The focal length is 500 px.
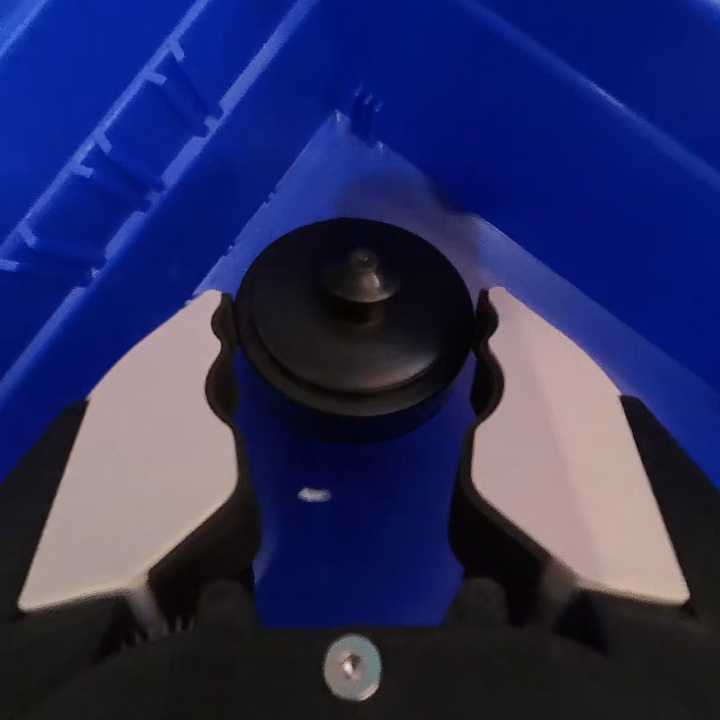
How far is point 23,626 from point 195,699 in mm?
25

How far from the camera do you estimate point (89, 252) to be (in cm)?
11.4

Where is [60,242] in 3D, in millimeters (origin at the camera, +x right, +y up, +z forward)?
(-64, 26, 104)

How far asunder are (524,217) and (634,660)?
122 mm

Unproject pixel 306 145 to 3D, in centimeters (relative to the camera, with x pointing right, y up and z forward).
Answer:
(-1.8, 7.5, 16.5)

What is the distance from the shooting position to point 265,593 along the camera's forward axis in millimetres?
174

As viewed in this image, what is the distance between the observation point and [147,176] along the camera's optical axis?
111 mm

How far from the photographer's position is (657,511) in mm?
72

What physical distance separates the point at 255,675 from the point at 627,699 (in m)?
0.036

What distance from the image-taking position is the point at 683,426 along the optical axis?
16.9 centimetres

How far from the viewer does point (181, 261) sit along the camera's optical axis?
0.148 metres

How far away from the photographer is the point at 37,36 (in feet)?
0.237

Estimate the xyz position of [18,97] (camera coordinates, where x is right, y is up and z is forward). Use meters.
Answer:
(-0.055, 0.043, 0.077)

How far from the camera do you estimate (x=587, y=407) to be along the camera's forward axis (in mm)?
90

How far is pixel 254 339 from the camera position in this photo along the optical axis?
0.126 metres
